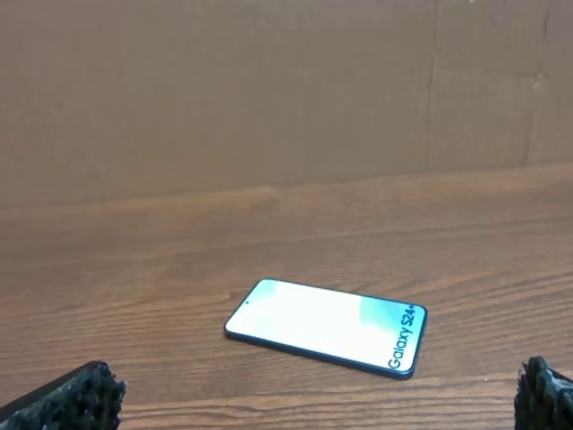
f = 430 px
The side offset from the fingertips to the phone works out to 0.2 inches to the right.
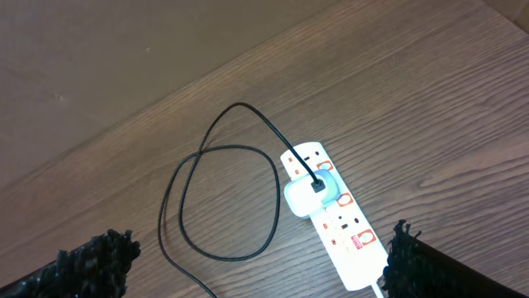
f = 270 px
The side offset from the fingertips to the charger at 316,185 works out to 2.7 inches to the right.
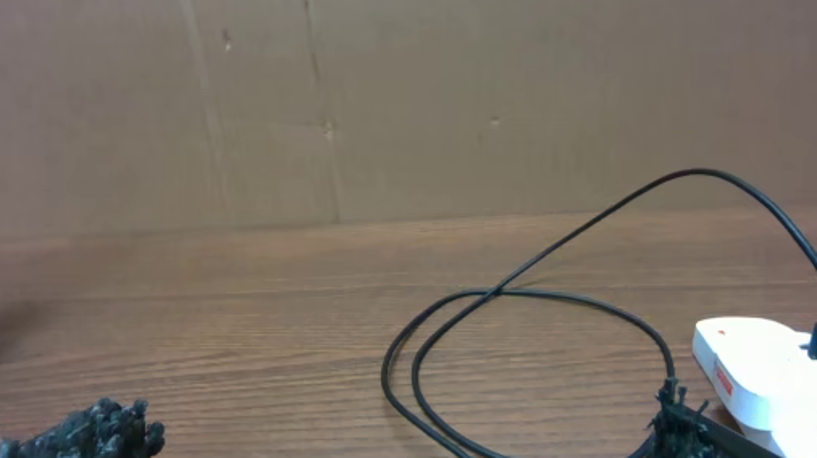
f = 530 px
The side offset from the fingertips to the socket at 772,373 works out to 7.6 inches to the right.
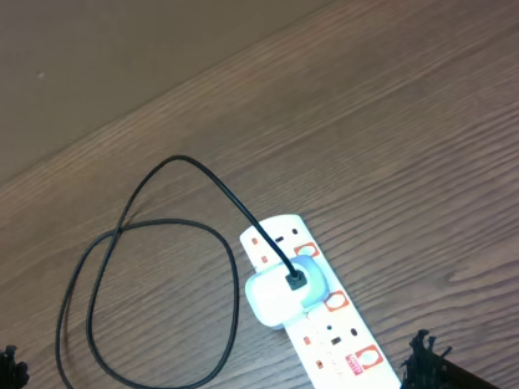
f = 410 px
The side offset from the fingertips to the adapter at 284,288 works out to 2.4 inches to the right.
